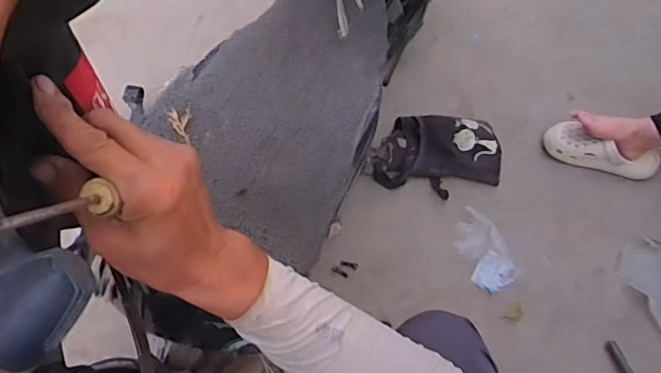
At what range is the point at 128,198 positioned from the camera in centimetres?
31.4

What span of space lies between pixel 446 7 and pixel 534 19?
0.957 ft

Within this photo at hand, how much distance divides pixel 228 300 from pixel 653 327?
94.1 cm

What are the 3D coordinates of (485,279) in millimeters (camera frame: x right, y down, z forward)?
(311, 187, 1055)

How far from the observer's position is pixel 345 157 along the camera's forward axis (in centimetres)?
72.6

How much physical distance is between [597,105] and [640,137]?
5.28 inches

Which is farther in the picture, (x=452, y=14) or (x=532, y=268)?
(x=452, y=14)

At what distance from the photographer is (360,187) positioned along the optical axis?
3.763 ft

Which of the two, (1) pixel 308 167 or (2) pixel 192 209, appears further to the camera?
(1) pixel 308 167

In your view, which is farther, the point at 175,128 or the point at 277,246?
the point at 175,128

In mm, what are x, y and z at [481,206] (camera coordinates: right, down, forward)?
(325, 43, 1132)

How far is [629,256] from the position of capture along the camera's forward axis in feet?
3.49

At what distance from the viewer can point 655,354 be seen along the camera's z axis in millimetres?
963

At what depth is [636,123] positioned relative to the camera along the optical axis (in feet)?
3.51

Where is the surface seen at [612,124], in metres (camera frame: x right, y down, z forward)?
(0.583, -0.129, 1.075)

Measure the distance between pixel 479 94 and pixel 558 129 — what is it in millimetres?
260

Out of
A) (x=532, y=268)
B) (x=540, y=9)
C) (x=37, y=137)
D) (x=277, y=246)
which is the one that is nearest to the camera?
(x=37, y=137)

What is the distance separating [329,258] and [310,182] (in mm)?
422

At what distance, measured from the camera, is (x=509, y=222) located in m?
1.12

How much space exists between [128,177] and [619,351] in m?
0.97

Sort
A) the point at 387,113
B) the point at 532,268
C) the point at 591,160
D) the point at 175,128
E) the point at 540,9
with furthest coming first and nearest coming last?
the point at 540,9 > the point at 387,113 > the point at 591,160 > the point at 532,268 > the point at 175,128

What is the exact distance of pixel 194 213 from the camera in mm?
348

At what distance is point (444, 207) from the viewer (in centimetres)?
114.2
